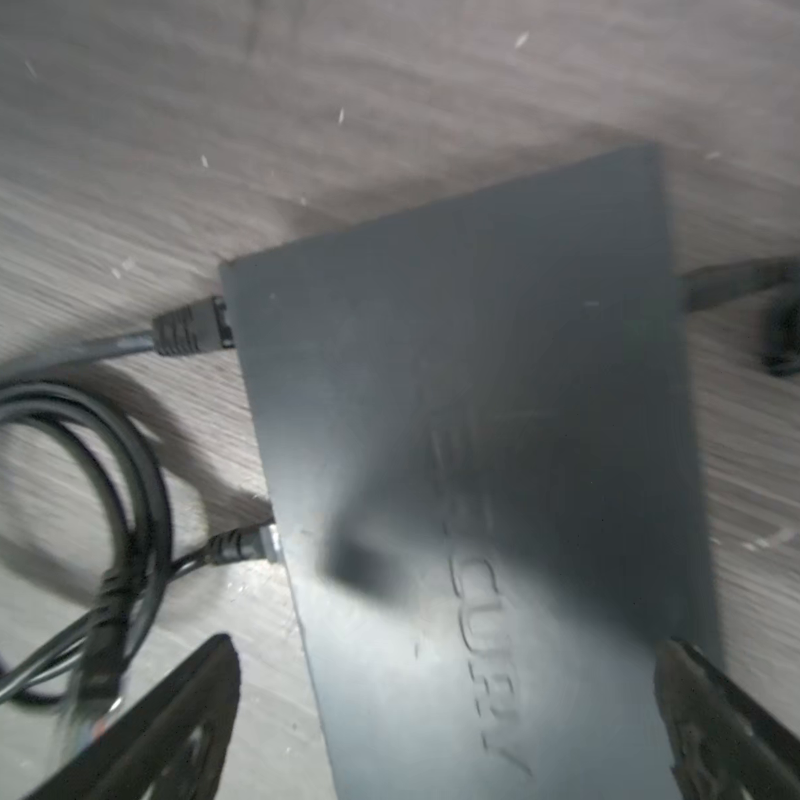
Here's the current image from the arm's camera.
From the fingertips, how far forward (along the gripper axis) is the switch at (477, 429) (millimetres)? A rough figure will do. Format: JSON
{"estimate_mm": 24}
In the gripper's own frame, what is the left/right and up/down move toward the switch at (477, 429) (millimetres)? A rough figure will do. Format: JSON Positive means right and down.
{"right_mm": 8, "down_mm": -38}
